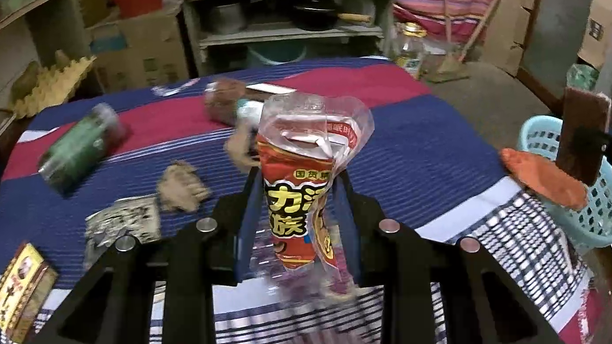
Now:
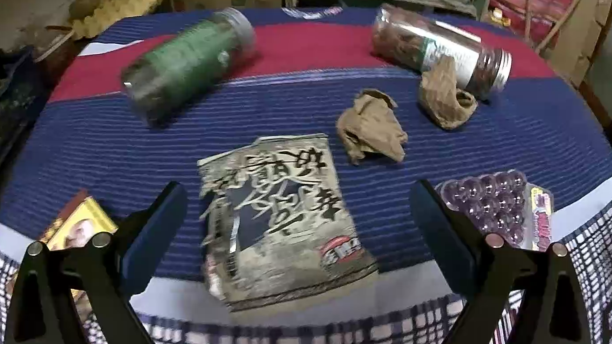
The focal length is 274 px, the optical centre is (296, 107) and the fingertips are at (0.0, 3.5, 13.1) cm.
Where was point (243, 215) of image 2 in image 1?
[101, 249]
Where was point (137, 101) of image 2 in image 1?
[48, 182]
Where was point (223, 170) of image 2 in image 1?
[96, 222]
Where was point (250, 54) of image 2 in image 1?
[120, 135]
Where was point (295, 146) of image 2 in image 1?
[133, 205]
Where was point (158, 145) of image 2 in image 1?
[66, 207]
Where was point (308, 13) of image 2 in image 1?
[171, 88]
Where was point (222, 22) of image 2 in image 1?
[96, 117]
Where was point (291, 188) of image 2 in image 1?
[125, 232]
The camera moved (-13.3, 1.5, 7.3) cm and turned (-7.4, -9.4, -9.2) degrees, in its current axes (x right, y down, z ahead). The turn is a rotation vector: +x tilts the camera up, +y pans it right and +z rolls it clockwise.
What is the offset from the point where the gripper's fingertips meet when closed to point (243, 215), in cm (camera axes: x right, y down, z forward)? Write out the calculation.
In image 1: (101, 249)
Lens distortion: too large to triangulate
Depth by eye: about 15.0 cm
Right of the camera: about -3.1 cm
Down from the camera: about 6.3 cm
Offset = (right, down, depth) - fingertips = (-3.1, 6.3, 15.0) - (0.0, 3.5, 13.1) = (-3.1, 2.8, 1.9) cm
Would the fingertips close on that exact spot? no
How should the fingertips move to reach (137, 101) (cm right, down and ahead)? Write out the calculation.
In image 1: (48, 182)
Lens distortion: too large to triangulate
Depth by eye: about 18.5 cm
Right of the camera: about -12.2 cm
Down from the camera: about -0.4 cm
Offset = (right, down, depth) - fingertips = (-12.2, -0.4, 18.5) - (0.0, 3.5, 13.1) = (-12.2, -3.9, 5.4) cm
Would the fingertips close on that exact spot? no
